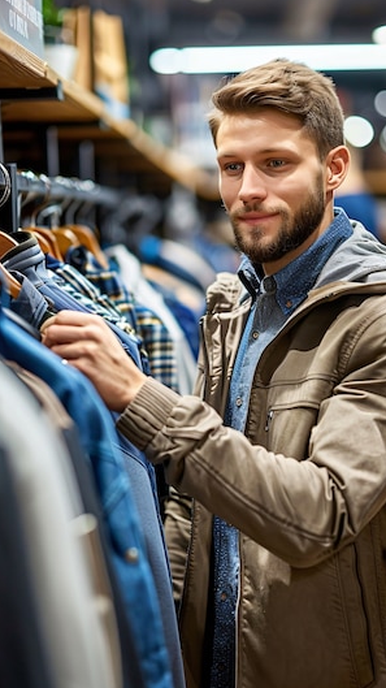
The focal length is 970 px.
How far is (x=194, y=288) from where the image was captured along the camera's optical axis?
3.79 metres

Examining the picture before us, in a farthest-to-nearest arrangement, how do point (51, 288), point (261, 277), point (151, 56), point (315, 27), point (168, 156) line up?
point (315, 27) → point (151, 56) → point (168, 156) → point (261, 277) → point (51, 288)

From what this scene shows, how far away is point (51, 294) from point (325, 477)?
1.72 feet

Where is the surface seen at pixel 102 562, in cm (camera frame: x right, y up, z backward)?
(-9, -22, -99)

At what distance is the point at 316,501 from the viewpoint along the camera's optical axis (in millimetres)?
1400

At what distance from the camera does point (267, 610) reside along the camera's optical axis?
5.27ft

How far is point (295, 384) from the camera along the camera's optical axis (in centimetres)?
162

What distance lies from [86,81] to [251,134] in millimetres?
1436

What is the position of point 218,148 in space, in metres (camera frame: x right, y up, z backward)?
(0.05, 0.35, -1.75)

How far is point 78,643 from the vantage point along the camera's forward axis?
2.80ft

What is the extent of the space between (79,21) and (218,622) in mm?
2099

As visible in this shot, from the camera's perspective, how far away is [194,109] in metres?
7.09

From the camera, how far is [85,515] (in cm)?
97

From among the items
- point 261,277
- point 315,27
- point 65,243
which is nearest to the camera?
point 261,277

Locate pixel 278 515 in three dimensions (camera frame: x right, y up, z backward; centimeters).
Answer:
(12, -24, -138)

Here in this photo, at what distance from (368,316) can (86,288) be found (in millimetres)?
649

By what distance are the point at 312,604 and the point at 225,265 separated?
4.33 m

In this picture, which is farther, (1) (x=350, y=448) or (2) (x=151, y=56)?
(2) (x=151, y=56)

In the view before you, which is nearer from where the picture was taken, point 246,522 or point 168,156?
point 246,522

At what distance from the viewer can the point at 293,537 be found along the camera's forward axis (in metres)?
1.39

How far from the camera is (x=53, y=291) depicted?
158cm

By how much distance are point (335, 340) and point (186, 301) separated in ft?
5.68

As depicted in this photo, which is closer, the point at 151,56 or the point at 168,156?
the point at 168,156
